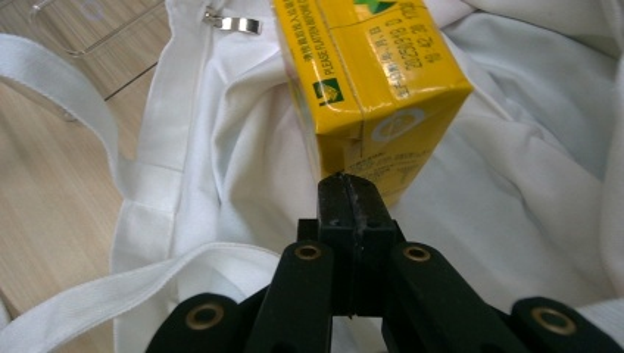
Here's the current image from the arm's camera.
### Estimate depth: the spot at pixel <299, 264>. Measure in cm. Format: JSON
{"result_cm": 6.6}

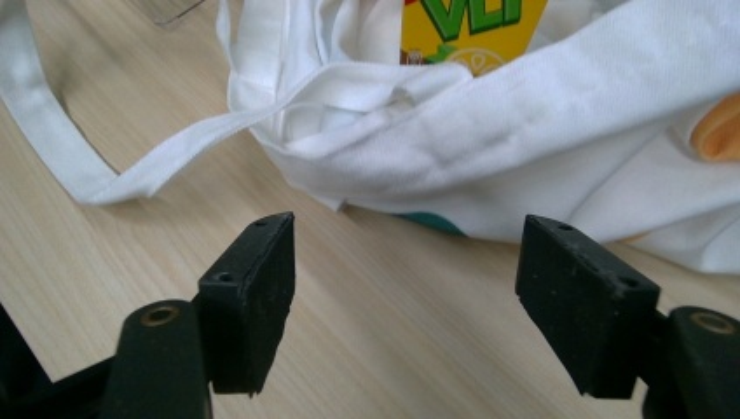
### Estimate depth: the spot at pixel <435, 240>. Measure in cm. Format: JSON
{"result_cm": 19.0}

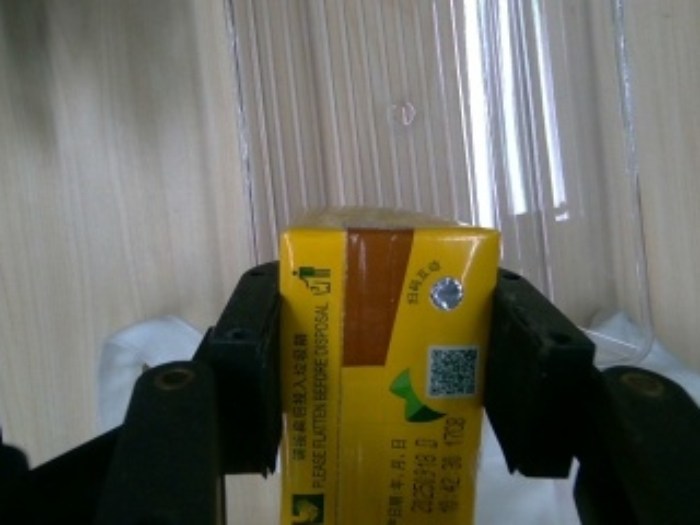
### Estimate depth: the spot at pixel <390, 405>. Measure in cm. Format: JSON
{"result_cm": 8.8}

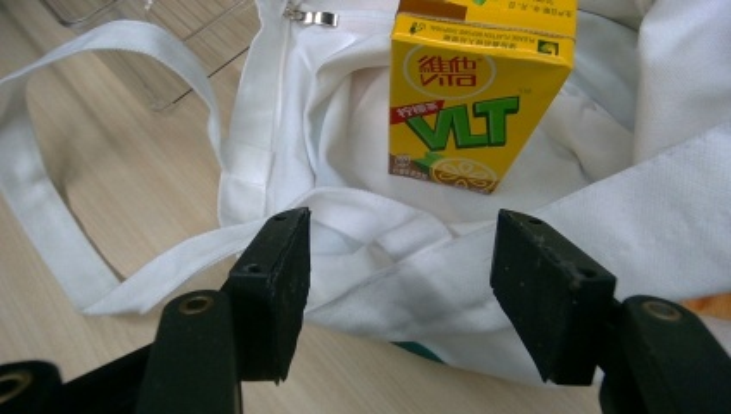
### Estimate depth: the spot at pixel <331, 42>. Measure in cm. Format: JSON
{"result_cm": 24.2}

